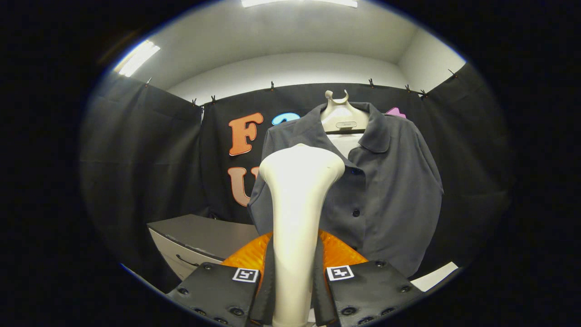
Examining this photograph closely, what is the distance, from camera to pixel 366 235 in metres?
0.255

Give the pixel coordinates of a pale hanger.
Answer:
(342,116)

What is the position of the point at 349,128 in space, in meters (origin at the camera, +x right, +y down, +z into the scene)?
(0.128, -0.109, 0.319)

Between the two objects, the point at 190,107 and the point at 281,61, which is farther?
the point at 281,61

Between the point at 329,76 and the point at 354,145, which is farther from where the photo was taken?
the point at 329,76

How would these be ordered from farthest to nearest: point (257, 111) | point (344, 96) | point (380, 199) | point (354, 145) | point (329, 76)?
point (329, 76)
point (257, 111)
point (344, 96)
point (354, 145)
point (380, 199)

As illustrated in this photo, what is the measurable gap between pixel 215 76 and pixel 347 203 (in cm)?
235.4

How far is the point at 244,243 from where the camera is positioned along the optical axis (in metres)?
0.408

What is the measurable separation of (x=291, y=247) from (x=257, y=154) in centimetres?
96.1

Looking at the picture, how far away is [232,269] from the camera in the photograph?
6.2 cm

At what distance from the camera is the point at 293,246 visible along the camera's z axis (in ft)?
0.320

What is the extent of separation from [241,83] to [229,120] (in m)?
0.653

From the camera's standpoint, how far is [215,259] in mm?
288

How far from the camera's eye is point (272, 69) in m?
1.314

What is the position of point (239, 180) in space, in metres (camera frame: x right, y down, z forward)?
(-0.395, 0.091, 1.016)

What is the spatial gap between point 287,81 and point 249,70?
2.312 ft

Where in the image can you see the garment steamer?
(297, 200)

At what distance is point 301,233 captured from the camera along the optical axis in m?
0.105

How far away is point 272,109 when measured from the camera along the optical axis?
1.023 metres
